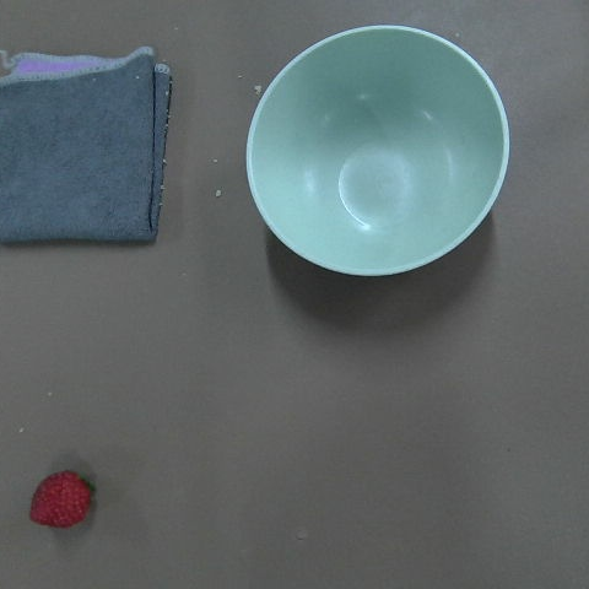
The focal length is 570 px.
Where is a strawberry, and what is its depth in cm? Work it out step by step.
Location: (63, 496)
Endpoints: (35, 492), (88, 506)
Size in the image = √((88 - 35)² + (506 - 492)²) = 55 px
Actual size ≈ 3.0 cm
Distance from the camera = focal length × actual size / size in the image = 570 × 3.0 / 55 = 31.1 cm
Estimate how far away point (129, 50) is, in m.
0.39
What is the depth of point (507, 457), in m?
0.31
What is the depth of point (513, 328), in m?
0.32
